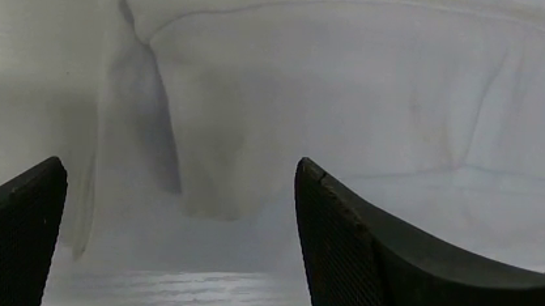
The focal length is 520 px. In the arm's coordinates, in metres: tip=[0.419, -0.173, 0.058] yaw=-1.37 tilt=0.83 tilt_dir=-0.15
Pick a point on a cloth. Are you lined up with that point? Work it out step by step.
Cloth: pixel (413, 43)
Where the gripper would land if it went straight down: (139, 139)
Offset right in the image ≈ 0.120 m
Offset up in the image ≈ 0.037 m
Image right, in the arm's axes = (cos(yaw), sin(yaw)) = (cos(-1.37), sin(-1.37)) = (0.199, -0.980)
Image up, in the arm's axes = (-sin(yaw), cos(yaw)) = (0.980, 0.199)
Move = offset right × image right + offset up × image up = 0.120 × (0.199, -0.980) + 0.037 × (0.980, 0.199) = (0.060, -0.110) m
Target = tip + move = (0.419, -0.173) + (0.060, -0.110) = (0.479, -0.283) m
Distance to move = √(0.060² + (-0.110)²) = 0.125 m
Lined up (within 0.02 m)? 0.125 ≥ 0.02, so no
